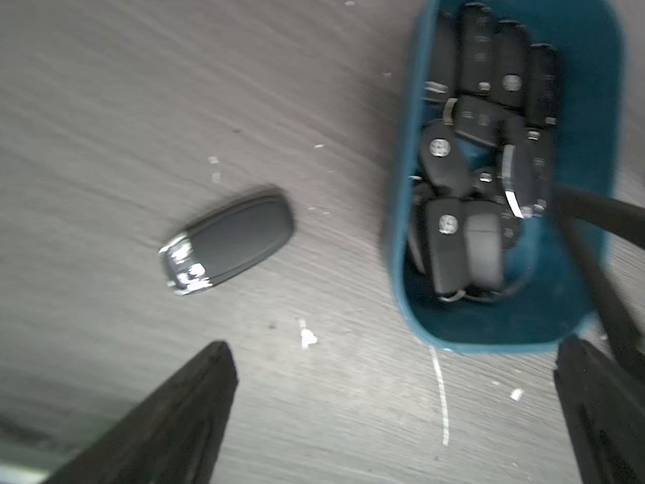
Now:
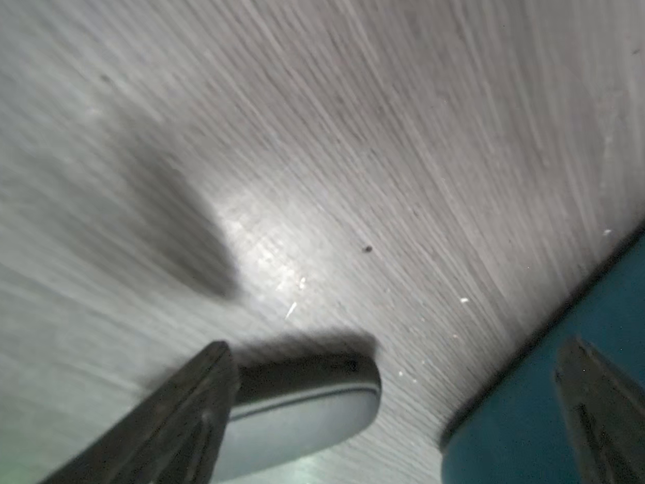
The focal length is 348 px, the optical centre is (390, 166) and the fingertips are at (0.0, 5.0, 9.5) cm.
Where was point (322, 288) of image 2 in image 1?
[226, 160]
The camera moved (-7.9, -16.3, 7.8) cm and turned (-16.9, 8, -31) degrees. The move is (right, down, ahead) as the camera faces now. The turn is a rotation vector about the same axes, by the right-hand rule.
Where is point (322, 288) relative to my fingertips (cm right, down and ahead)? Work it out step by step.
In image 1: (226, 160)
Lens distortion: small
With the camera's turn undone = (226, 160) rotated by (16.9, -8, 31) degrees = (207, -62)
Disparity in y = -62 - 288 = -350 px
Pixels from centre = -62 - 166 = -228 px
Depth = (focal length * move down - pixels from centre * move ahead) / disparity = (348 * (-16.3) - (-228) * 7.8) / (-350) = (-5672.4 - (-1778.4)) / (-350) = -3894 / (-350) = 11.1 cm
Right of the camera ~ -2.2 cm
Down from the camera ~ 3.7 cm
From the fingertips = (right, down, depth) - fingertips = (-2.2, 3.7, 11.1) - (0.0, 5.0, 9.5) = (-2.2, -1.3, 1.6) cm
Is that point where the fingertips would close? no
